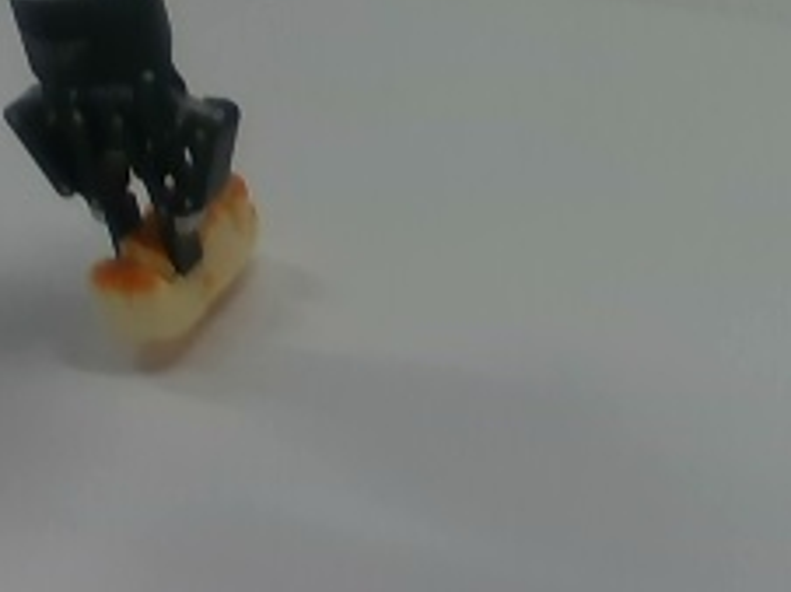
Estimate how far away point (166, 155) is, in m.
1.11
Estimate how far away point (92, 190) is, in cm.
113.4
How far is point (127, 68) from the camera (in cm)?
106.5
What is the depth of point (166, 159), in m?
1.11
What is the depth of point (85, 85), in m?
1.06
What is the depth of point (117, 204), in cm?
114.5
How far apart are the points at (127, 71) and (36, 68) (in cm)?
4.7
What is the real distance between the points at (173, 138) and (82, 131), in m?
0.05
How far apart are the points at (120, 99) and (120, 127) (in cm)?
1.4
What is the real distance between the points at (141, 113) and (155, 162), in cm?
3.0
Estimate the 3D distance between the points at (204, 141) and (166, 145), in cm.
5.2
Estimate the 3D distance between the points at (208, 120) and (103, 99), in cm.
6.2
